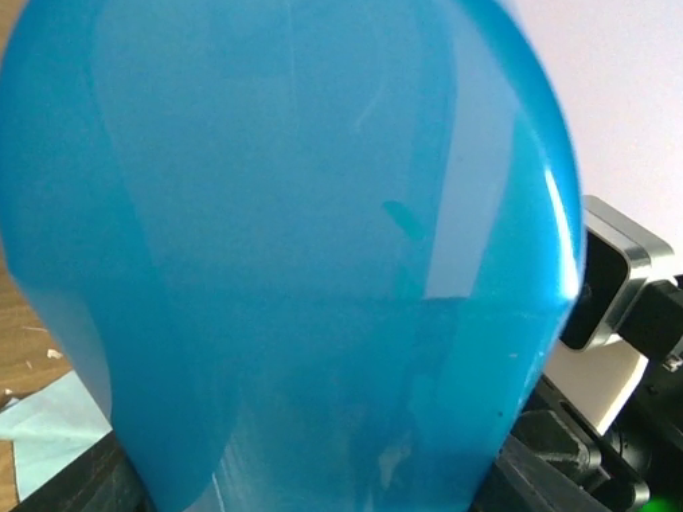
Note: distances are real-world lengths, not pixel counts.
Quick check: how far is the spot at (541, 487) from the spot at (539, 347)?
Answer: 1.9cm
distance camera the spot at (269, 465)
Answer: 7.4cm
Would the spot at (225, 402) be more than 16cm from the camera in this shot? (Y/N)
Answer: N
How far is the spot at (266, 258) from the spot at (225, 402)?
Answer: 2.2cm
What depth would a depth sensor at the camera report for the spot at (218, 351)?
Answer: 6.4cm
